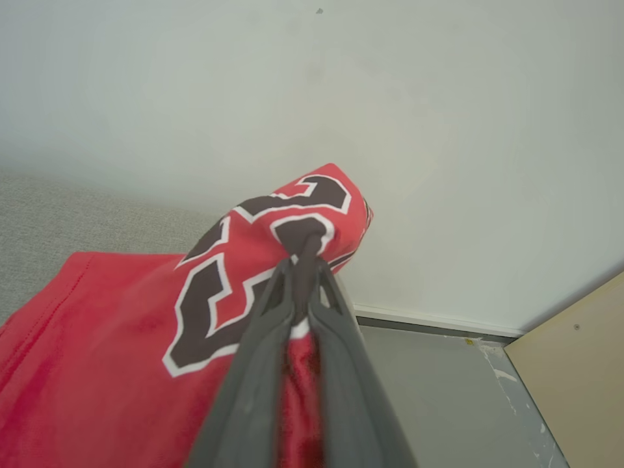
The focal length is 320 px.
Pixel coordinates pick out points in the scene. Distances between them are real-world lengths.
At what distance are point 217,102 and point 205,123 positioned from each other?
29 mm

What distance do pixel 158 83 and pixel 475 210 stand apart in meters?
0.478

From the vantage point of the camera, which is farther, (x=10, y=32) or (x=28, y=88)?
(x=28, y=88)

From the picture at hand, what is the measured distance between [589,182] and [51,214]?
27.68 inches

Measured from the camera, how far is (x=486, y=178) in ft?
1.575

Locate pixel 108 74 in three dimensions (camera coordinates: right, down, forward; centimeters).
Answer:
(-21.5, -16.8, 34.4)

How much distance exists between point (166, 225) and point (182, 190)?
13.2 centimetres

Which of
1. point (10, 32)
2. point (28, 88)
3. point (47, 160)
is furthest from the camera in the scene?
point (47, 160)

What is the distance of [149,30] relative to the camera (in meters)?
0.327

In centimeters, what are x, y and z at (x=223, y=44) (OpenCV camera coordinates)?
(-9.1, -19.6, 34.3)

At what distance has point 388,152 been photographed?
440 mm

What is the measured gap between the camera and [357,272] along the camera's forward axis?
575 mm

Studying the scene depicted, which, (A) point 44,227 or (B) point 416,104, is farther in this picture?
(B) point 416,104

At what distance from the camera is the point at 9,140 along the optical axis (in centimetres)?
36.9

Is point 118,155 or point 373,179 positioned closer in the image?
point 118,155

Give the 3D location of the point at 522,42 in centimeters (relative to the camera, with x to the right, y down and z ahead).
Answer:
(24.3, -22.0, 37.2)

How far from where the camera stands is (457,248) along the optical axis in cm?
56.7

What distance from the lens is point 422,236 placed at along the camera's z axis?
54.0 centimetres

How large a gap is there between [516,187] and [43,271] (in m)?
0.586

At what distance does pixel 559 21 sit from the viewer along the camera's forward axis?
36.0 cm

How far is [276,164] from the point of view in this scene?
0.430 meters

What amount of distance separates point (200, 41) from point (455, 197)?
398 millimetres

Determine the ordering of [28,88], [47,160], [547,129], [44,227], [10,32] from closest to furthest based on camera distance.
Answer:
[44,227] < [10,32] < [28,88] < [47,160] < [547,129]
